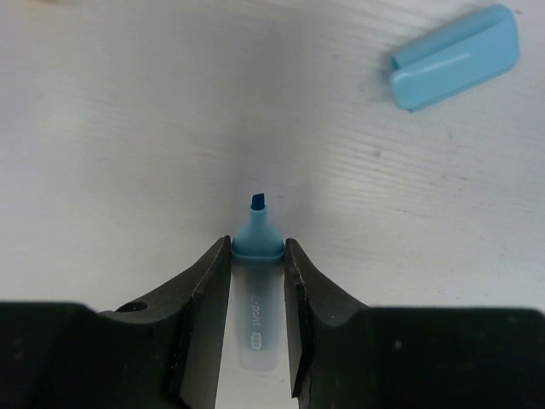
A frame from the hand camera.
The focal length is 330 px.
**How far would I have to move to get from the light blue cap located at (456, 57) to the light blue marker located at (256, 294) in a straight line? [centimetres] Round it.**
roughly 12 centimetres

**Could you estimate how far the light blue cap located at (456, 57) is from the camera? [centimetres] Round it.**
11 centimetres or so.

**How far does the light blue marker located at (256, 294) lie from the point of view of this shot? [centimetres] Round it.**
I'd estimate 15 centimetres.

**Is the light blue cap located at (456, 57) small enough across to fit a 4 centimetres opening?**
Yes.

